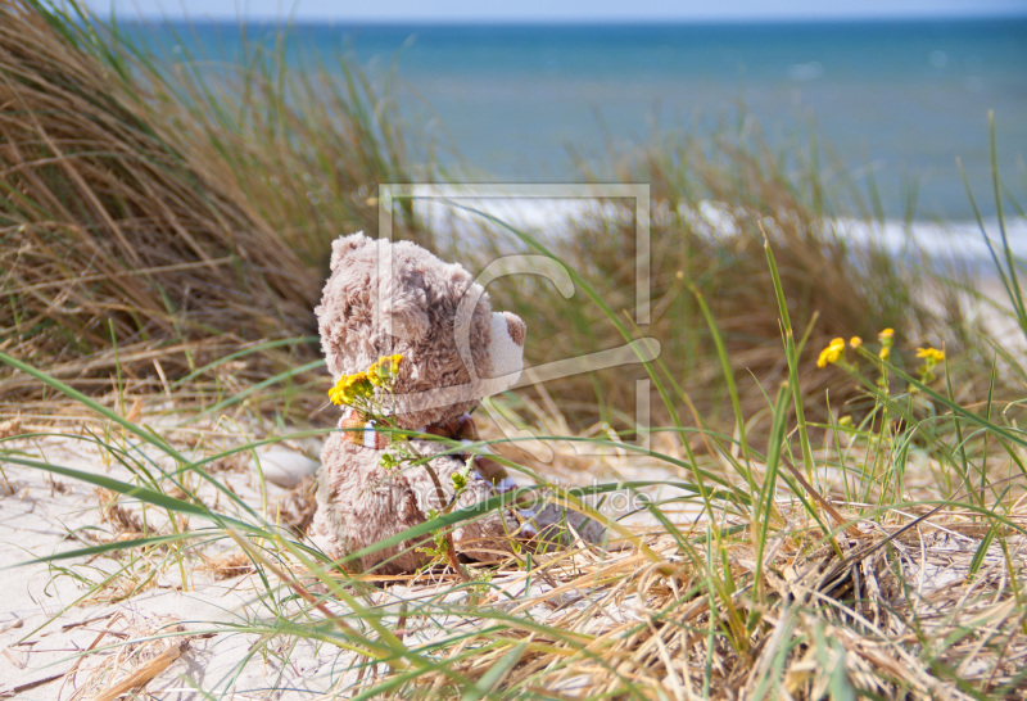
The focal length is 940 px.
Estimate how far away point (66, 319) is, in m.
1.04
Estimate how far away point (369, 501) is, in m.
0.69
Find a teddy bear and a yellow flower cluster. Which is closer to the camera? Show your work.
Teddy bear: pixel (411, 399), depth ≈ 69.4 cm
Yellow flower cluster: pixel (366, 380), depth ≈ 59.6 cm
Compare the depths: 59.6 < 69.4
Closer to the camera: yellow flower cluster
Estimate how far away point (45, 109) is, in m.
1.03
